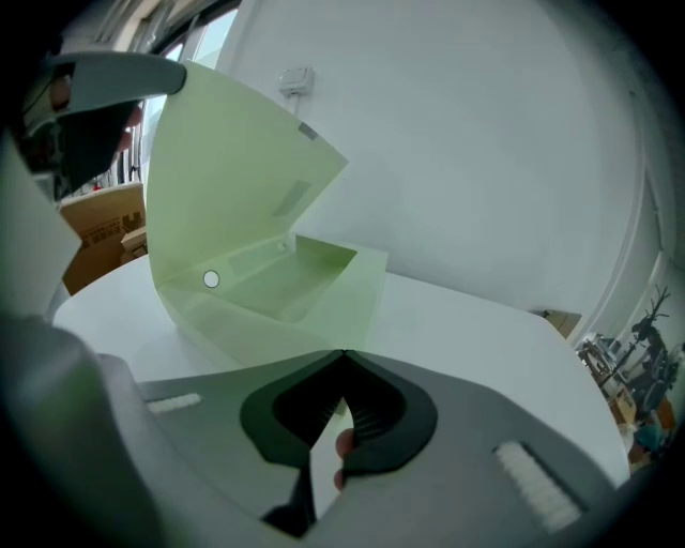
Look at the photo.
Question: The spot at [316, 365] is it farther from camera than the spot at [370, 212]? True or false?
Answer: false

Question: Report the depth value at the spot at [347, 225]. Roughly is fine. Say it as you would aloud.
Answer: forty-six centimetres

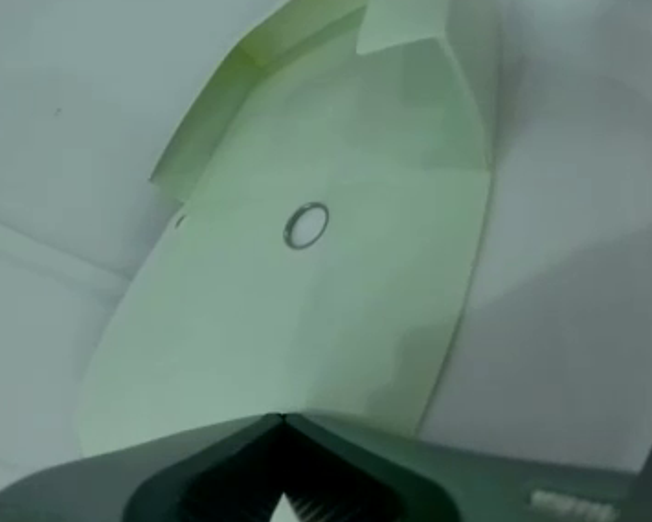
Question: Report the depth value at the spot at [94, 160]. Roughly is fine. Say it as you would aloud.
Answer: twenty-eight centimetres

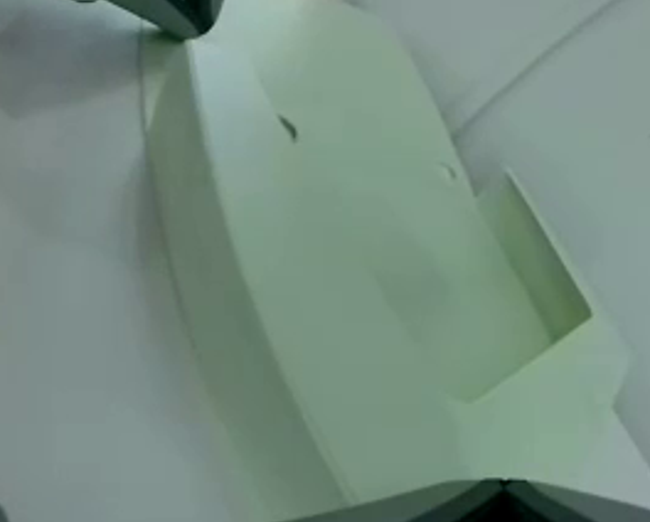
Question: Report the depth value at the spot at [478, 203]. Roughly is fine. Say it as you would aloud.
Answer: thirty-eight centimetres

